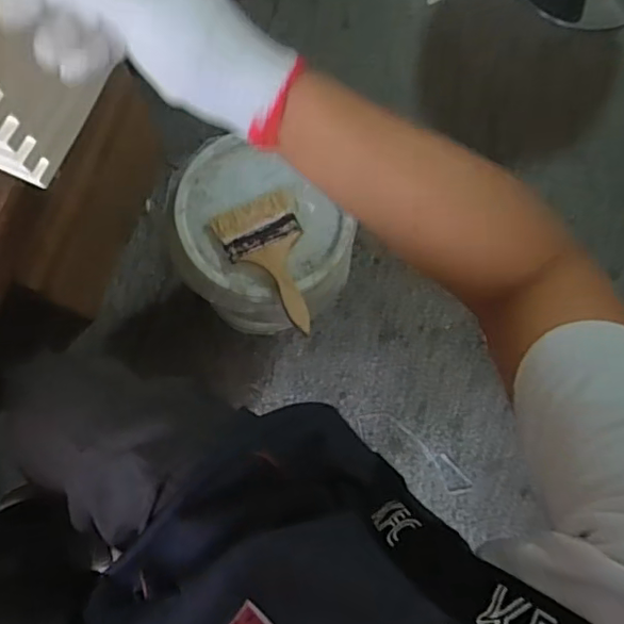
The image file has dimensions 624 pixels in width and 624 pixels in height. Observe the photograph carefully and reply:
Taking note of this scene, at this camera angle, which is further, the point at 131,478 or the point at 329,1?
the point at 329,1

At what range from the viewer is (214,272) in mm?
804

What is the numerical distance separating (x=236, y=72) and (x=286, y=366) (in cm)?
99.2

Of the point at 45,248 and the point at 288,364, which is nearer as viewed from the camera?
the point at 45,248

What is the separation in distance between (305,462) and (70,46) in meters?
0.390

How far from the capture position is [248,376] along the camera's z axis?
125.3 cm

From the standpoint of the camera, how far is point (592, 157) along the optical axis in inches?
52.46

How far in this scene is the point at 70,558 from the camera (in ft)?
2.162

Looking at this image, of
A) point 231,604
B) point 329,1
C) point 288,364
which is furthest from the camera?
point 329,1

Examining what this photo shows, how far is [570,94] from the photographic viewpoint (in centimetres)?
130.6

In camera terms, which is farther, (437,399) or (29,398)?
(437,399)

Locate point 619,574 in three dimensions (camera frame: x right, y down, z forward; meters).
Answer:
(0.106, 0.090, 0.229)

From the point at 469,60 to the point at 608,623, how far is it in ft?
4.495

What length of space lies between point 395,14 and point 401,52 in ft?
0.287

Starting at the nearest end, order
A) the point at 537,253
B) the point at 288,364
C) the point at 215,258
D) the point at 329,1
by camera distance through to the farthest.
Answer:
the point at 537,253, the point at 215,258, the point at 288,364, the point at 329,1

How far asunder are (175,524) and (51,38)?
1.307 ft

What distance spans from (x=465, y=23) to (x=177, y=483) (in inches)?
49.87

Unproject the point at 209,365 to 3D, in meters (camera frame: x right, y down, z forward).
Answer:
(-0.211, 0.108, 1.255)

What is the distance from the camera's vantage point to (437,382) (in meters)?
1.268

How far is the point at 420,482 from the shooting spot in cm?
125.4

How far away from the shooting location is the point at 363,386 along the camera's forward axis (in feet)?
4.161

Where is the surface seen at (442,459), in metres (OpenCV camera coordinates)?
(0.253, 0.286, 1.255)

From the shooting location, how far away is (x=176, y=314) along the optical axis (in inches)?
49.59
